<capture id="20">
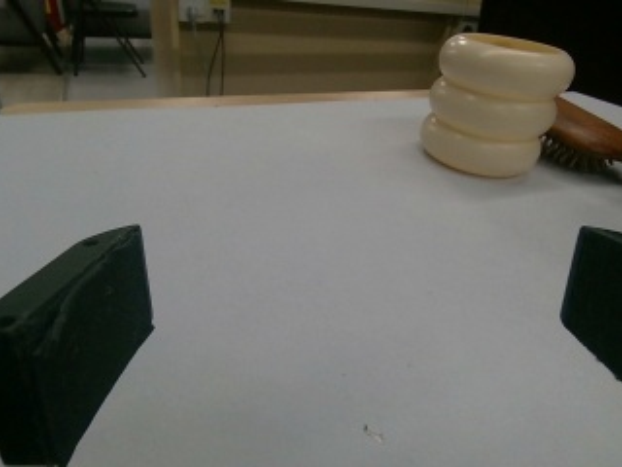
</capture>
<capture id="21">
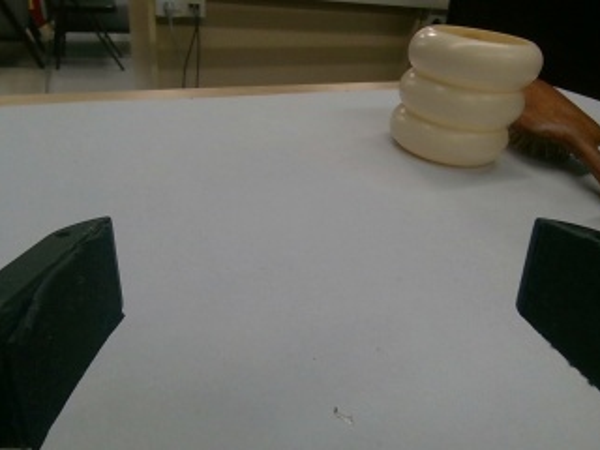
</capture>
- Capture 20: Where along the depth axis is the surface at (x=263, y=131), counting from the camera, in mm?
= 397
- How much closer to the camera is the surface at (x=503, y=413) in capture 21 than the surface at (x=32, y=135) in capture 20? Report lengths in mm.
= 176
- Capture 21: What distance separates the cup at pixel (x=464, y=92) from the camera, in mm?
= 326
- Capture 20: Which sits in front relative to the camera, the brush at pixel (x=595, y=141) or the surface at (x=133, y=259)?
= surface at (x=133, y=259)
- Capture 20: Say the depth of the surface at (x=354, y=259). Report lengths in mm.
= 241
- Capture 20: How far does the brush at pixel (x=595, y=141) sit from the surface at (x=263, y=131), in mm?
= 295
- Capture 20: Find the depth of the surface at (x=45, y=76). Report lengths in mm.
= 2847
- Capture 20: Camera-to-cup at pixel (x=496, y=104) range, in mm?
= 322
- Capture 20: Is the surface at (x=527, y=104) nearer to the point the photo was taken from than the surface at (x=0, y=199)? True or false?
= false
